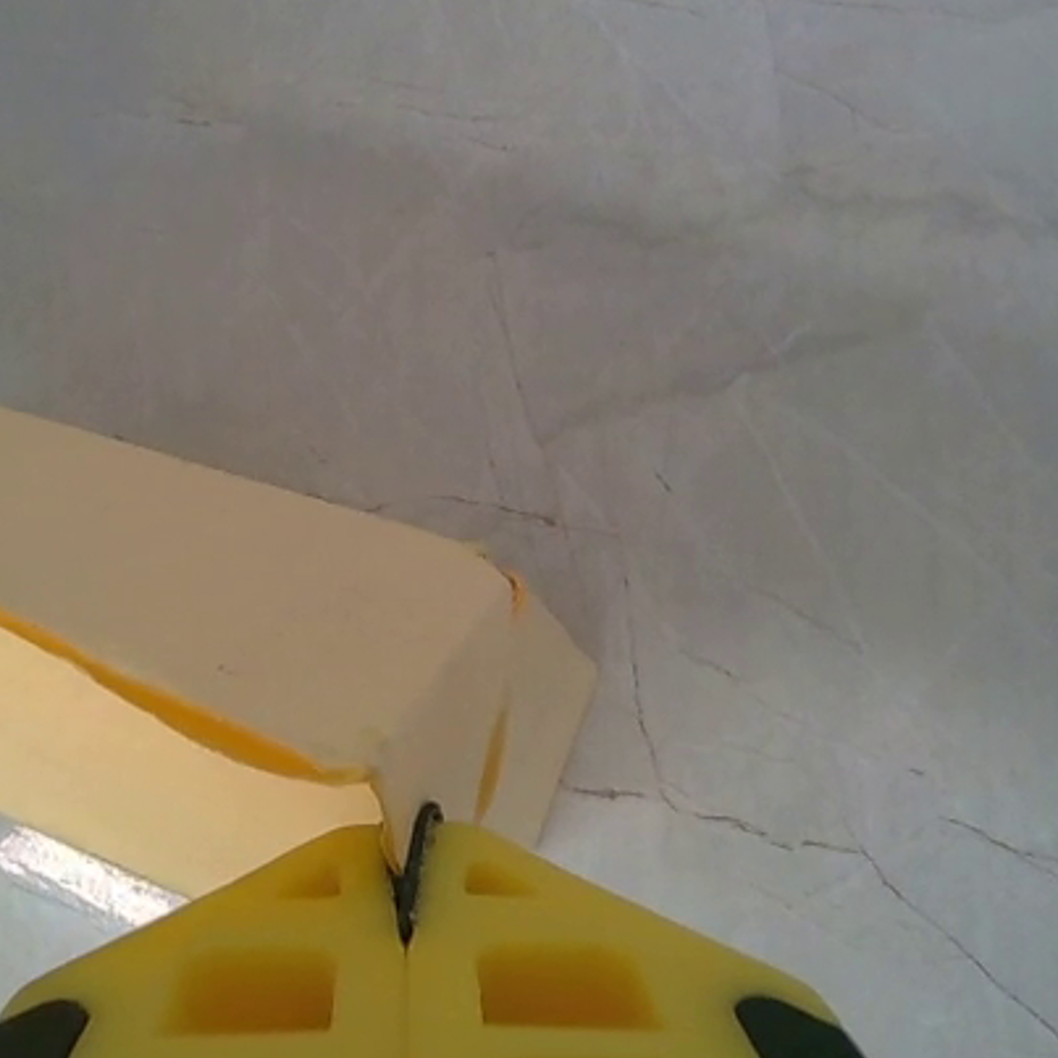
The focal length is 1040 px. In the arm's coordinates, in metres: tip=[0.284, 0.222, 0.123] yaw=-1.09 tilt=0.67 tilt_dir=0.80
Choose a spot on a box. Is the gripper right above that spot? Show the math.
Box: pixel (87, 578)
Spot straight below the gripper: (533, 783)
Gap right in the image: about -0.029 m
Gap up in the image: about 0.028 m
Image right, in the arm's axes = (cos(yaw), sin(yaw)) = (cos(-1.09), sin(-1.09)) = (0.462, -0.887)
Image up, in the arm's axes = (-sin(yaw), cos(yaw)) = (0.887, 0.462)
Move = gap right * image right + gap up * image up = -0.029 * (0.462, -0.887) + 0.028 * (0.887, 0.462) = (0.011, 0.039) m
Goal = tip + move = (0.284, 0.222) + (0.011, 0.039) = (0.295, 0.261) m
Length of the move = sqrt(0.011^2 + 0.039^2) = 0.041 m
Lined up (within 0.02 m)? 0.041 >= 0.02, so no
